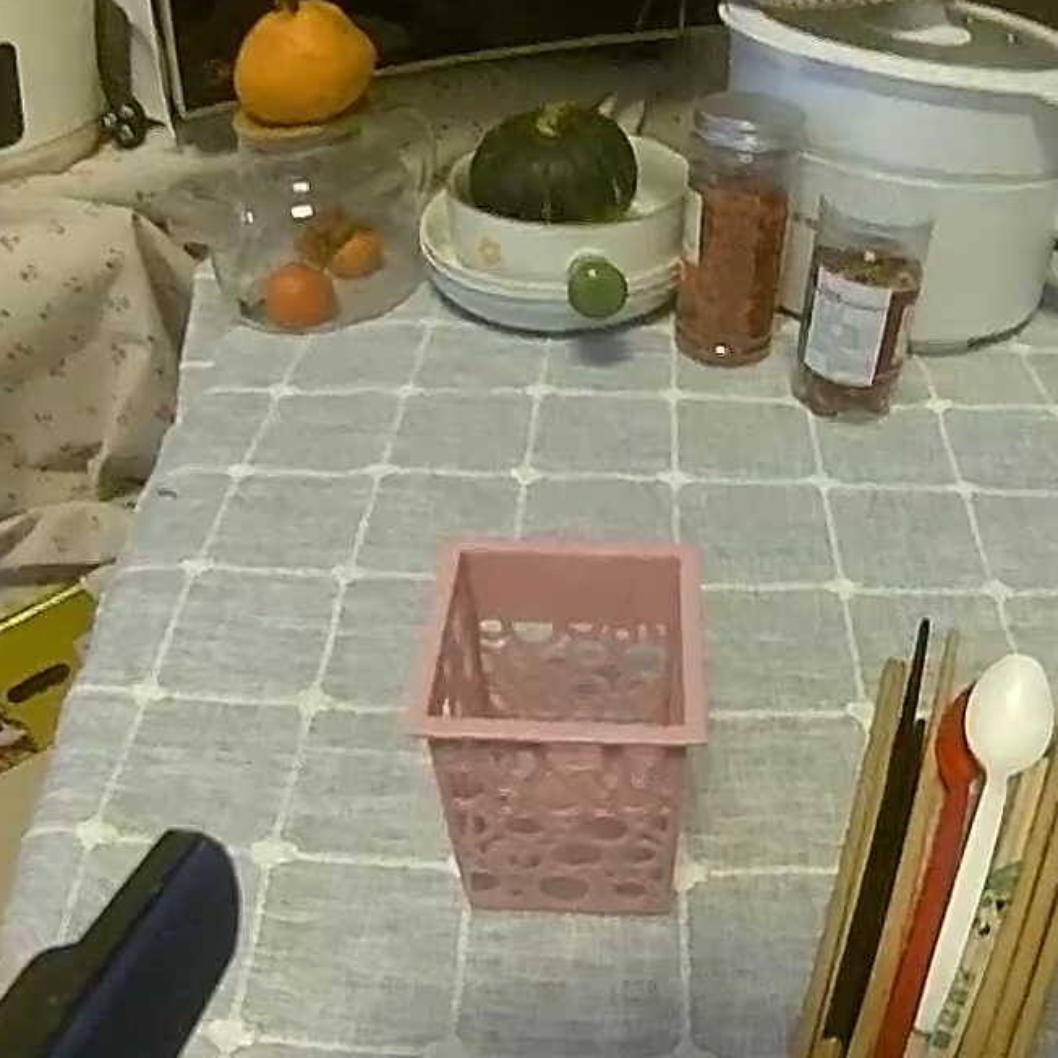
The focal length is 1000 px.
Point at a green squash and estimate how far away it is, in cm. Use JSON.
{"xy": [554, 159], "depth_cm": 53.2}
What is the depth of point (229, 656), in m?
0.38
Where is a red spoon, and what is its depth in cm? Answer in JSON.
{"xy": [959, 773], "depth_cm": 34.7}
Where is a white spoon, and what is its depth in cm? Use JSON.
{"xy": [1005, 707], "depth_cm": 35.7}
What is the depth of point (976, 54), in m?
0.49
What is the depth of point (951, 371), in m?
0.56
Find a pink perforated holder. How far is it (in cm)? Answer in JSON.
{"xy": [574, 781], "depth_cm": 26.2}
